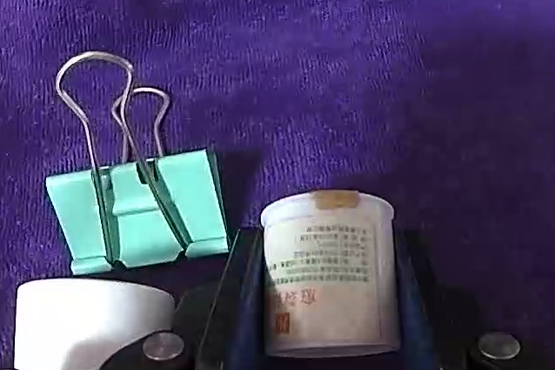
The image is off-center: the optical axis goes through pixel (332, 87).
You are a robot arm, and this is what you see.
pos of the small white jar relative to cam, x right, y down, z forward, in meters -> (0.000, 0.030, 0.097)
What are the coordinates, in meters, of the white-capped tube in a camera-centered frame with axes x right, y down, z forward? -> (-0.044, 0.041, 0.086)
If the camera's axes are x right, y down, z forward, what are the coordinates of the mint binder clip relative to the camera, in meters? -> (-0.044, 0.023, 0.117)
